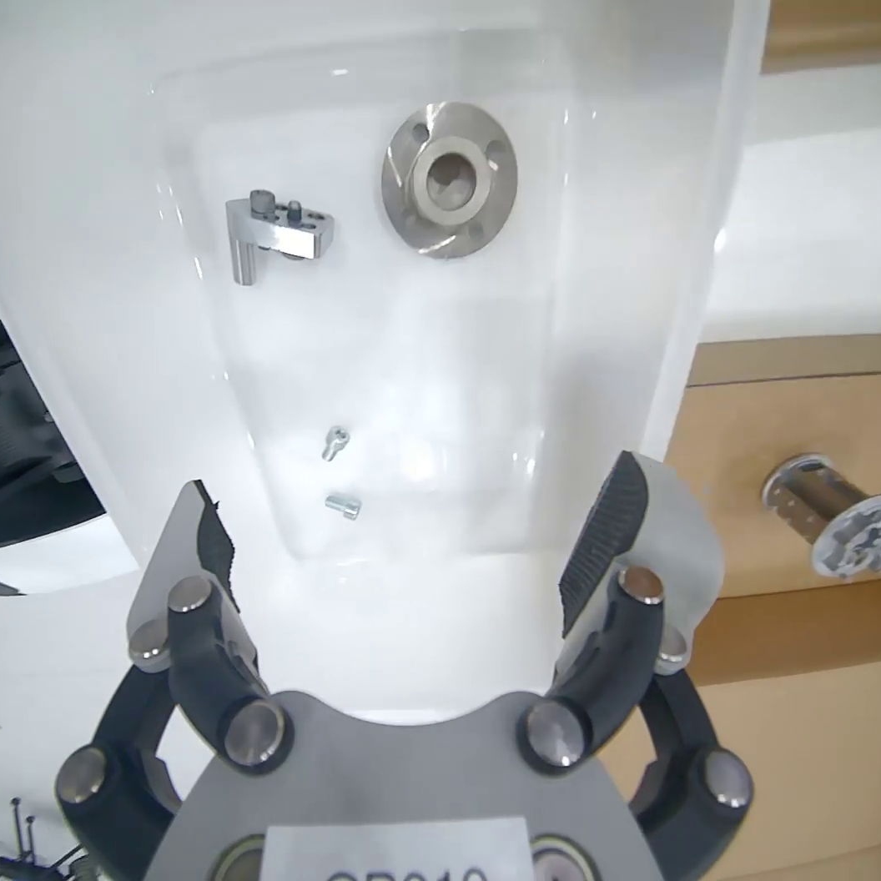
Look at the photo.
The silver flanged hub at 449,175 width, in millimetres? 58 millimetres
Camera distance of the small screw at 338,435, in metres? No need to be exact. 0.24 metres
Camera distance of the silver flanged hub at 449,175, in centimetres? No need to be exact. 16 centimetres
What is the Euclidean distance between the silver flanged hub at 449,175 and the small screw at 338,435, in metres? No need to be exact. 0.15 metres
